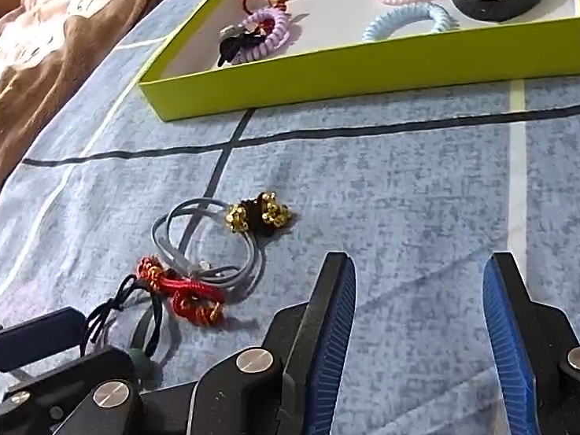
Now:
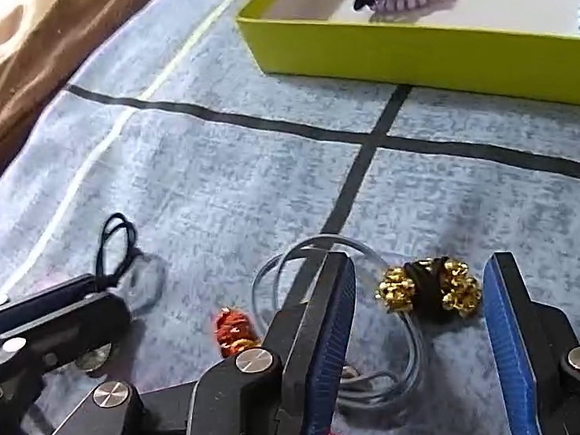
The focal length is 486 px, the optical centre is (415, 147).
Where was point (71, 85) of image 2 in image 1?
[24, 159]
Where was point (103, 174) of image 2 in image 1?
[57, 210]
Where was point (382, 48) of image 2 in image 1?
[232, 83]
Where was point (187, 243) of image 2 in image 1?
[119, 234]
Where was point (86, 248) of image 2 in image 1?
[50, 260]
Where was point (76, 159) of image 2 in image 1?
[36, 205]
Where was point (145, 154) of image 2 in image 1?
[86, 189]
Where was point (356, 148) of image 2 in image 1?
[220, 152]
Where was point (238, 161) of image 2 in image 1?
[148, 178]
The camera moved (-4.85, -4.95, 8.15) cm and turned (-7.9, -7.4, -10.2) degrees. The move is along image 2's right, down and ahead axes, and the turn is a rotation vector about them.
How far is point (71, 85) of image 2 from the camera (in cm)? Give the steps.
In image 1: (24, 159)
Lens distortion: too large to triangulate
Depth by eye ≈ 27.7 cm
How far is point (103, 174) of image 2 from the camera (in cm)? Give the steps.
In image 1: (57, 210)
Lens distortion: too large to triangulate
Depth by eye ≈ 20.9 cm
